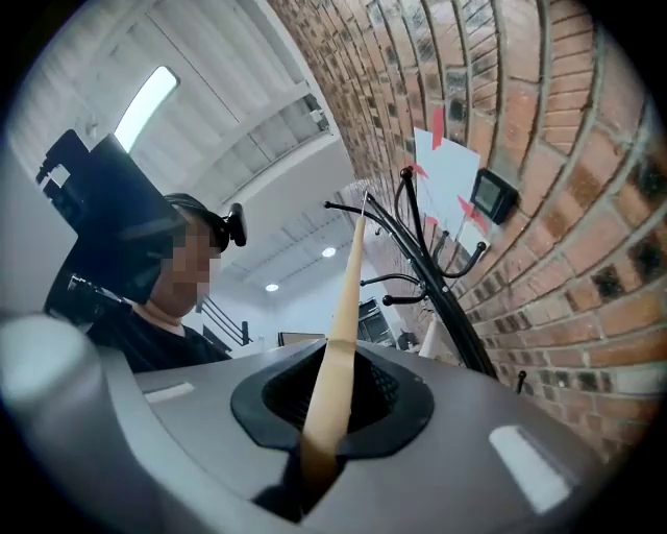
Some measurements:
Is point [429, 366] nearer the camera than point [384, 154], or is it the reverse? Point [429, 366]
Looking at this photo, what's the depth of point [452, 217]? 0.394 metres
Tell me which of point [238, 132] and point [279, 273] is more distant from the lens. Point [279, 273]
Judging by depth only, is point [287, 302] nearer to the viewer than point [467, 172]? No
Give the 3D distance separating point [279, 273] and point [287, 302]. 1.363 metres
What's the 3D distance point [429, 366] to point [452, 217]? 0.480 metres
